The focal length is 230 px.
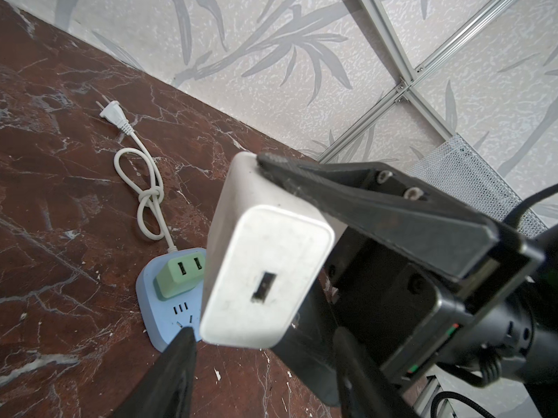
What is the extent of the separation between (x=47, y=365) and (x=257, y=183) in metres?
0.25

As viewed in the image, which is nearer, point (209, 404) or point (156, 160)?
point (209, 404)

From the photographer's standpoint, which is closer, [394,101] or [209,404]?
[209,404]

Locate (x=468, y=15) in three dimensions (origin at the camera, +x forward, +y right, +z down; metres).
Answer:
(0.678, 0.524, -0.504)

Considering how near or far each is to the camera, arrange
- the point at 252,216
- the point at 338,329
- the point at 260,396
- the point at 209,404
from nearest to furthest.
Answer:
1. the point at 252,216
2. the point at 338,329
3. the point at 209,404
4. the point at 260,396

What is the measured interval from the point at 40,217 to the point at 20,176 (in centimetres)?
5.0

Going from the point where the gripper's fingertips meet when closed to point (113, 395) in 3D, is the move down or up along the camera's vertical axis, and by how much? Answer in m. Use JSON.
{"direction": "down", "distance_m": 0.105}

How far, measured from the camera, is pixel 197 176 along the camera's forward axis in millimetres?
420

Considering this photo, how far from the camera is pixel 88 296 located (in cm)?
22.4

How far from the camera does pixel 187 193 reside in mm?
384

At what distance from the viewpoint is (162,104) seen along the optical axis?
45.5 centimetres

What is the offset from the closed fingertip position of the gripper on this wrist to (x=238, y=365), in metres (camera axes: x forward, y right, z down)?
(0.200, -0.047, 0.134)

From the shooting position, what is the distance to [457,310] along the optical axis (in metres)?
0.09

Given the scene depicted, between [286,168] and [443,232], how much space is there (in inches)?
2.17

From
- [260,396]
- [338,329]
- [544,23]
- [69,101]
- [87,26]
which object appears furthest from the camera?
[544,23]

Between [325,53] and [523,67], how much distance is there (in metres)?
0.50

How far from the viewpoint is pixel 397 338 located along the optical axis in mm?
98

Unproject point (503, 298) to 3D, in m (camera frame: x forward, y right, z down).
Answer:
(0.093, 0.084, 0.031)

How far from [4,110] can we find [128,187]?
0.15m

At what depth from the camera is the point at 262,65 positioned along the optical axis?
59.3cm

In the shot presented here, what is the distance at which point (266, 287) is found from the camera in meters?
0.08

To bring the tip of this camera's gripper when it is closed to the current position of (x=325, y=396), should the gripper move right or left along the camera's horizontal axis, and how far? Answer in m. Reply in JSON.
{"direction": "right", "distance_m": 0.026}

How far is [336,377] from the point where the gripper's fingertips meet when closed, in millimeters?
30

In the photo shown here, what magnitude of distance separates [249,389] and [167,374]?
0.27 metres

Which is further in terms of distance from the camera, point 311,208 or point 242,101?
point 242,101

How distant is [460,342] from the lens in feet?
0.35

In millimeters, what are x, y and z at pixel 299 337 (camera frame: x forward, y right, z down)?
(106, 9, 54)
